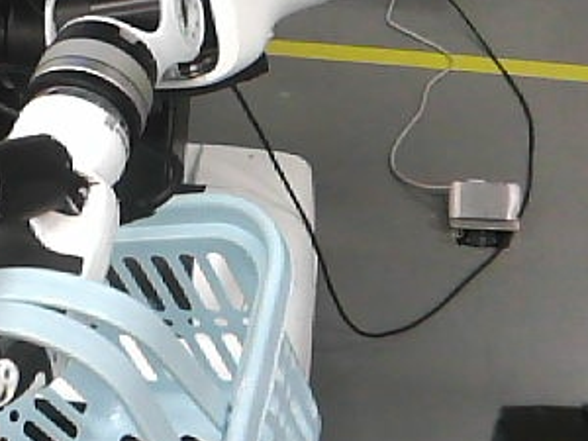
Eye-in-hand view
How far from the camera would you say point (375, 298) is?
A: 1.54 meters
B: 0.65 meters
C: 2.39 meters
D: 1.00 meters

A

In the actual world, point (553, 279) is how far from point (447, 291)?
A: 0.09 meters
B: 0.18 meters

B

Could you estimate how far point (416, 414) is from the camera?
A: 1.38 meters
B: 2.38 meters

A

Report the depth value at point (77, 392).
A: 0.31 meters
B: 0.66 meters

B

Estimate the true distance between point (375, 298) and point (447, 122).
A: 0.13 meters
B: 0.49 meters
C: 0.21 meters
D: 0.32 meters

B

Compare point (553, 279) with point (277, 296): which one is closer to the camera?
A: point (553, 279)
B: point (277, 296)

B

What is the depth value of point (447, 291)?
A: 2.45 meters
B: 1.56 meters

B

